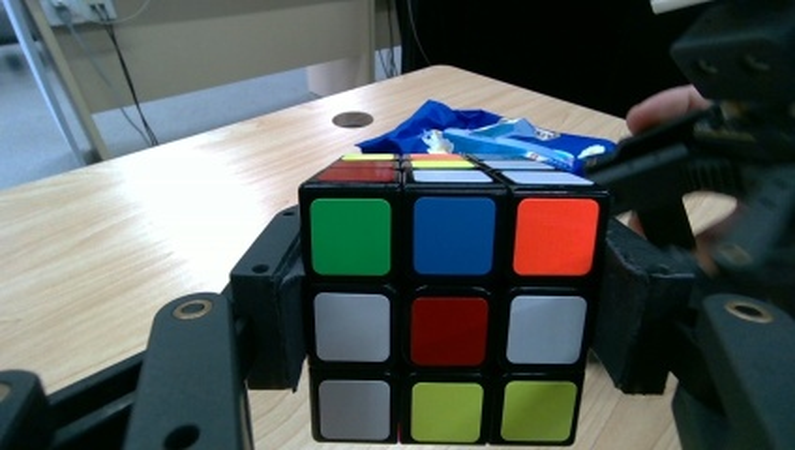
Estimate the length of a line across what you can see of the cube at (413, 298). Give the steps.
True span ≈ 5.7 cm
Edges: (304, 297), (597, 301)
Span in the image = √((597 - 304)² + (301 - 297)²) = 293 px
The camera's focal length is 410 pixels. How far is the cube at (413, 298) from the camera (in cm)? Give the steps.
Depth = focal length · true span / span in the image = 410 · 5.7 / 293 = 8.0 cm
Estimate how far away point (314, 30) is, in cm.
165.2
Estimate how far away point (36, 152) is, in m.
1.741
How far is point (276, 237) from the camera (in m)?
0.087
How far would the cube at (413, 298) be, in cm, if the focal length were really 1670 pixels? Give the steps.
Depth = focal length · true span / span in the image = 1670 · 5.7 / 293 = 32.5 cm
